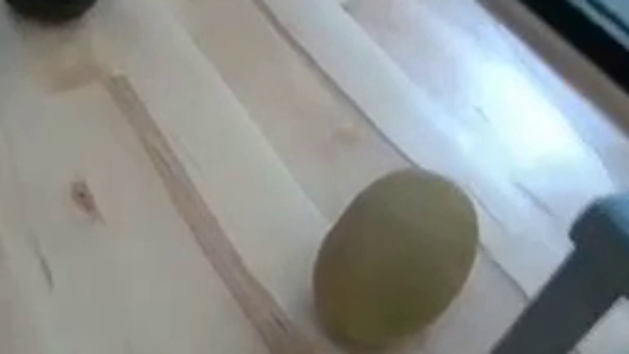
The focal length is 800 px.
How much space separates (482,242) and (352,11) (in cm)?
16.0

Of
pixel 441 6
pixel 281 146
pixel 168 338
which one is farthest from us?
pixel 441 6

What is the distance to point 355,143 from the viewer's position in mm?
390

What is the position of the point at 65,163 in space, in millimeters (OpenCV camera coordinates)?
(-110, -7, 347)

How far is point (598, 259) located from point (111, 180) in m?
0.214

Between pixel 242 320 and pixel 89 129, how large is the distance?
121mm

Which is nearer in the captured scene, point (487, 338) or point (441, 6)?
point (487, 338)

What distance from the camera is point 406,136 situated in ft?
1.310

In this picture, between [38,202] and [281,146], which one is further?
[281,146]

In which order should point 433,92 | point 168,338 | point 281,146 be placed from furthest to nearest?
1. point 433,92
2. point 281,146
3. point 168,338

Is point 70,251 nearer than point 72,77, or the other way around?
point 70,251

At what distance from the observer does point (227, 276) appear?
32.3 cm

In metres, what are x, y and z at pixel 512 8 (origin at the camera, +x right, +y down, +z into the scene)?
(0.104, -0.090, 0.487)

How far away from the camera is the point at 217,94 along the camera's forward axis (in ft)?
1.299

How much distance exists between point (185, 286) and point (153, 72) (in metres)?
0.130

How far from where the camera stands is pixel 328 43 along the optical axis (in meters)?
0.438

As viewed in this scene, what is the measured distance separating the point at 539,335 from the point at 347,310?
3.61 inches

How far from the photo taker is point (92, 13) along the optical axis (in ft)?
1.382

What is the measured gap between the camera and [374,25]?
1.491 ft

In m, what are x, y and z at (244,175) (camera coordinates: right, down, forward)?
(-0.032, -0.001, 0.363)

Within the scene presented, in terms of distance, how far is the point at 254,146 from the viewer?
1.235ft

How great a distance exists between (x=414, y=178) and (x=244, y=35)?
155 mm

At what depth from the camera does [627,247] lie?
0.186 m
